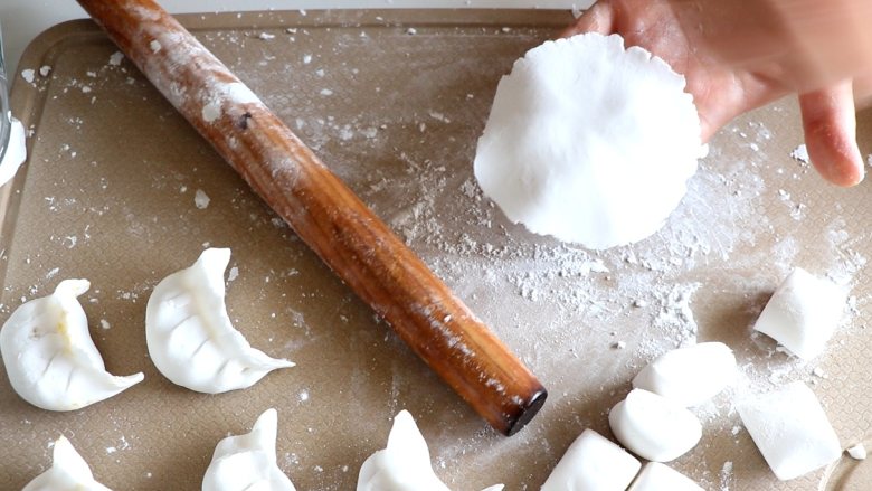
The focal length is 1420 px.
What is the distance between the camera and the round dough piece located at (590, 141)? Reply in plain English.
I'd say 52.0 cm.

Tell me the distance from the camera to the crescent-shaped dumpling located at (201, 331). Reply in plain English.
It's 52.2 cm away.

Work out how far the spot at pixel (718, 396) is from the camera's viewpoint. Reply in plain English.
Roughly 54.3 cm.

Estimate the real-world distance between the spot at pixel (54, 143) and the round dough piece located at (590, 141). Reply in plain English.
Somewhere around 21.5 cm.

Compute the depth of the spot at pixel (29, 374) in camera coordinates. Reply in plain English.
The camera is 51.2 cm from the spot at pixel (29, 374).

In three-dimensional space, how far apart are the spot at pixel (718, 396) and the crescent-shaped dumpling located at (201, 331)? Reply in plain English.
I get 19.6 cm.

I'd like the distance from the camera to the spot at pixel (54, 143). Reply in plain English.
Roughly 56.8 cm from the viewpoint.

